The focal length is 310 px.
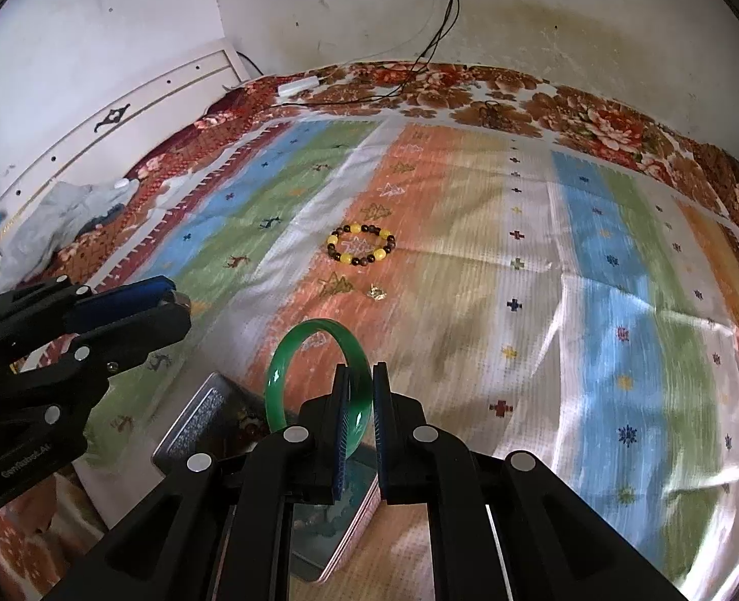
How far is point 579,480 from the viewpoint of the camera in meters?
0.18

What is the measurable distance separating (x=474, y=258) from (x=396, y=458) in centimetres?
30.5

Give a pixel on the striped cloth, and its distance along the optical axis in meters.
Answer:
(596, 283), 0.291 meters

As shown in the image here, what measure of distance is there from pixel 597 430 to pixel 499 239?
0.25m

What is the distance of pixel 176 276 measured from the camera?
0.37m

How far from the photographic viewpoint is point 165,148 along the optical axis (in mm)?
697

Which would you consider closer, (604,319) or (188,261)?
(604,319)

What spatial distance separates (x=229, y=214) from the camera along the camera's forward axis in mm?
451

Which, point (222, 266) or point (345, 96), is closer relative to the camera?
point (222, 266)

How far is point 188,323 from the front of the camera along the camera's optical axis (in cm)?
11.2

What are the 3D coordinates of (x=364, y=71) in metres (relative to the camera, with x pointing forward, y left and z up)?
(0.830, 0.013, 0.754)

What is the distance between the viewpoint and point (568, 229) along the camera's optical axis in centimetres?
36.1

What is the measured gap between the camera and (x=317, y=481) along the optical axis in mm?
65

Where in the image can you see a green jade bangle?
[316, 365]

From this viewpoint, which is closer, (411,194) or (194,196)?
(411,194)

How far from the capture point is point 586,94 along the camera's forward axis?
603mm

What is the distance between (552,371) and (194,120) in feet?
3.85

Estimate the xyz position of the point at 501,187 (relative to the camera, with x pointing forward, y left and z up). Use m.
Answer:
(0.431, -0.205, 0.174)

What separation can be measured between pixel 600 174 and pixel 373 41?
81.9cm
